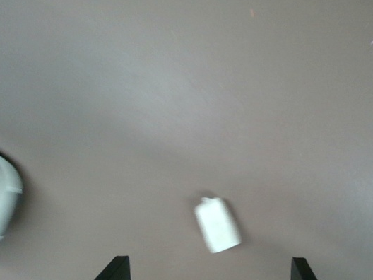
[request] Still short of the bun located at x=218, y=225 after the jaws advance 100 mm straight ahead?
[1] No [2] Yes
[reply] 2
